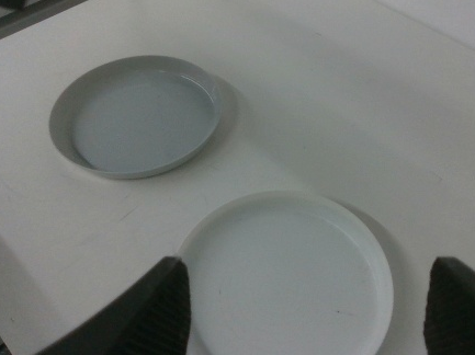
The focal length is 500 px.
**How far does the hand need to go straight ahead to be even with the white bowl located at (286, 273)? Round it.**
27 cm

